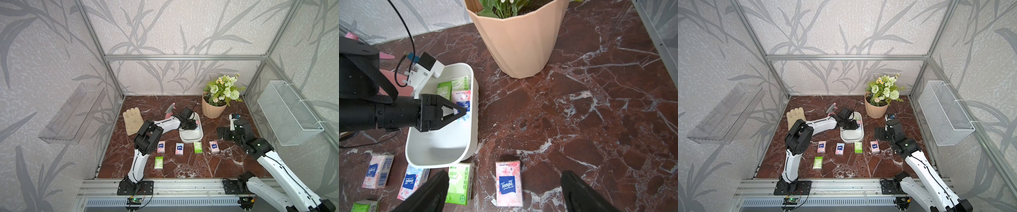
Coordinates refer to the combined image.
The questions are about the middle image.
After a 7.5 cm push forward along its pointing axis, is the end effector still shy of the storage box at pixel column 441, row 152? yes
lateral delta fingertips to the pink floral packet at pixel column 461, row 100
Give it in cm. left by 11.1 cm
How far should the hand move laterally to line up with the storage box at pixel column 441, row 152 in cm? left by 17.1 cm
